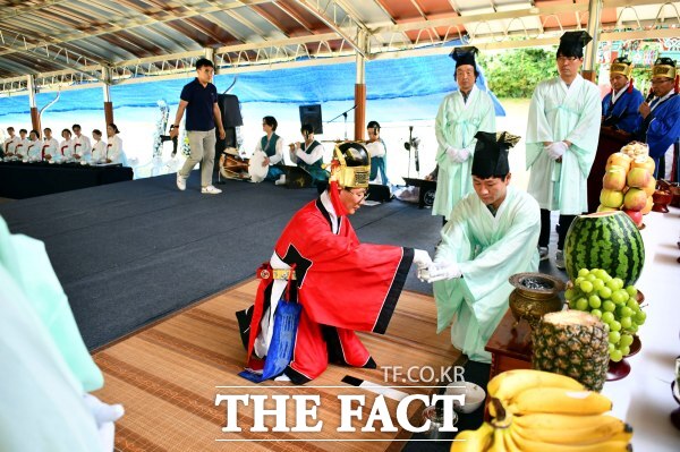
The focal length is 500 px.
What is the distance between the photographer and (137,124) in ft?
43.7

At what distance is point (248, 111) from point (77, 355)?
34.0 ft

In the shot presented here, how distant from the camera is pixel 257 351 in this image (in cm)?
256

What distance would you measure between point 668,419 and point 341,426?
1325 mm

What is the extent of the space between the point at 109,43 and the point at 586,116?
11.5m

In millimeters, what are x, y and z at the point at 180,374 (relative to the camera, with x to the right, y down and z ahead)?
(-792, 738, 2508)

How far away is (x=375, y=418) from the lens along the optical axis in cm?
215

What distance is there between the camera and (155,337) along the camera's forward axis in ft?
9.61

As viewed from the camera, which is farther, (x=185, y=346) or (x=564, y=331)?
(x=185, y=346)

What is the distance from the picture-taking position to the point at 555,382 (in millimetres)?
955

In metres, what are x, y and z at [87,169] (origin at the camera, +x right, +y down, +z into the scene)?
(-4.63, -1.04, 9.26)

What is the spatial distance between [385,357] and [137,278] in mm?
2241

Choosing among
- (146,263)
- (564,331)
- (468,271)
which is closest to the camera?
(564,331)

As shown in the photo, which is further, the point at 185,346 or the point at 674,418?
the point at 185,346

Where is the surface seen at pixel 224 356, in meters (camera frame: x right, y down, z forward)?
(-0.62, 0.70, 2.71)

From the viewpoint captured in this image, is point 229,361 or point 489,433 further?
point 229,361

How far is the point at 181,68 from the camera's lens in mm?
11898

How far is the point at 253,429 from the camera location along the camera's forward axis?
208 cm

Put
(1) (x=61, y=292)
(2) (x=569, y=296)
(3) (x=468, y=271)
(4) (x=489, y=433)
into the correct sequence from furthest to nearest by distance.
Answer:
(3) (x=468, y=271)
(2) (x=569, y=296)
(4) (x=489, y=433)
(1) (x=61, y=292)

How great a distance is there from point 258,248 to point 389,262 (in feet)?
8.90

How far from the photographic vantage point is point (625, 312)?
1211 mm

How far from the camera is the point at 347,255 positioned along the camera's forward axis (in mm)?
2275

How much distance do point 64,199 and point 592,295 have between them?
731 cm
